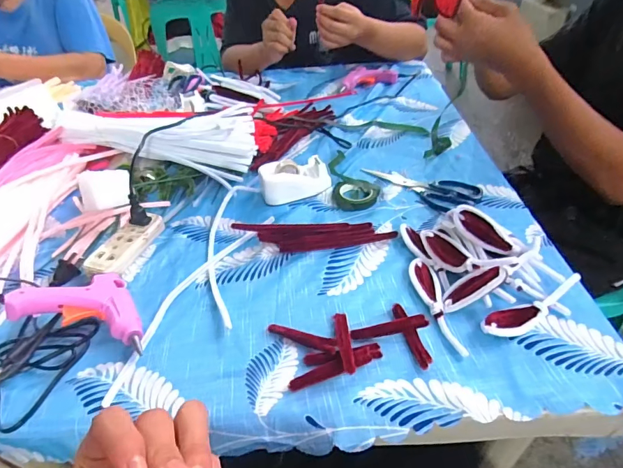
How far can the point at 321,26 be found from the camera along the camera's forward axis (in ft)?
2.58

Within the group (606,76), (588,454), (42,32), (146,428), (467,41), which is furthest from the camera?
(42,32)

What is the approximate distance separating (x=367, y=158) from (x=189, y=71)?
544mm

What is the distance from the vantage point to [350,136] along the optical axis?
0.71 m

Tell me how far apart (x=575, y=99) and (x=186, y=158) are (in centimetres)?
55.0

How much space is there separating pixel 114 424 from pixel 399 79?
0.89 metres

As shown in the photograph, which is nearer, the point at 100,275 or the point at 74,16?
the point at 100,275

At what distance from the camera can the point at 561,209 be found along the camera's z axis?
782 mm

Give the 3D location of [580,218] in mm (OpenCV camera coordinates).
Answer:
(513, -30, 749)

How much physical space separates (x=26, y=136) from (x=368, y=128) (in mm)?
567

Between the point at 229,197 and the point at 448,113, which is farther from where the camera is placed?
the point at 448,113

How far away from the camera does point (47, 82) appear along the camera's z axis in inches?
37.43

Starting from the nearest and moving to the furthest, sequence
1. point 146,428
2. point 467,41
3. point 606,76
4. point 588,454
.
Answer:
point 146,428
point 588,454
point 467,41
point 606,76

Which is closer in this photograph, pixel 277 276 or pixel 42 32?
pixel 277 276

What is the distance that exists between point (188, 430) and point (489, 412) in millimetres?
246

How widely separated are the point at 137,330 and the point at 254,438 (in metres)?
0.16

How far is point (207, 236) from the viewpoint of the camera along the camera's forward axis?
524 millimetres

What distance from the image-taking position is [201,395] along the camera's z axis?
0.35 metres

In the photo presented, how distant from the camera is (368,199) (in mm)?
560

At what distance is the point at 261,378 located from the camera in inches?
14.15

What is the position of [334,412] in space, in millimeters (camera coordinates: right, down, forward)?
(20, 151, 333)

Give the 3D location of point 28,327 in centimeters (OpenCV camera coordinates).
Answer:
(-30.7, 10.2, 42.5)

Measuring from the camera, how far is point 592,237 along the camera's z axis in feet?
2.41
